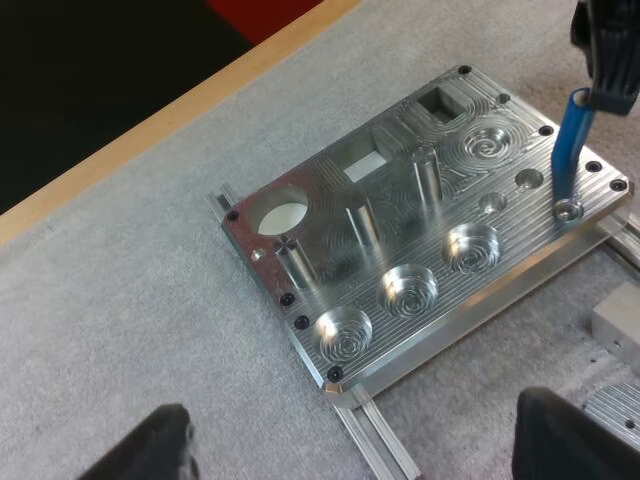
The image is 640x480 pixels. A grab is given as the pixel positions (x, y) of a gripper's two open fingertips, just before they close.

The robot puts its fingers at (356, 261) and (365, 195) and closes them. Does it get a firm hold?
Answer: Yes

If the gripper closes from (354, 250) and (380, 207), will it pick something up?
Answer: Yes

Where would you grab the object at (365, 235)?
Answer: [[340, 236], [390, 218]]

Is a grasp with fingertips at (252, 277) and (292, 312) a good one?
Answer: No

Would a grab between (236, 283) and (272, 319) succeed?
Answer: No

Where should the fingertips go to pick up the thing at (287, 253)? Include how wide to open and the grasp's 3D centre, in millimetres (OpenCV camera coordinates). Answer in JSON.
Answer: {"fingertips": [[275, 283], [323, 255]], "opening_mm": 38, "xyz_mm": [-22, 13, 415]}

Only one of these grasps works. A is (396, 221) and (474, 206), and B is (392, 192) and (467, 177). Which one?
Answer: B

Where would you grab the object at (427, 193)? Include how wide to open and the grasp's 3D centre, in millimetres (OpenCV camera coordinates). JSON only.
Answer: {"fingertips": [[402, 190], [456, 178]], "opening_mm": 38, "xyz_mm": [68, -46, 426]}

